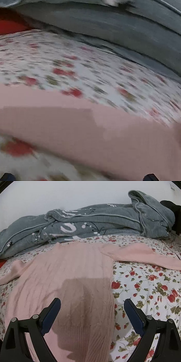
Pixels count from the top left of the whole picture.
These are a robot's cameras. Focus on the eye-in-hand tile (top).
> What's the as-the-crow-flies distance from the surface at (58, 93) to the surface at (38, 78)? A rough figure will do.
Approximately 5 cm
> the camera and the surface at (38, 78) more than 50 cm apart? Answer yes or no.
No
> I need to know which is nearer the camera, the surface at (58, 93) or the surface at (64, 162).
The surface at (64, 162)
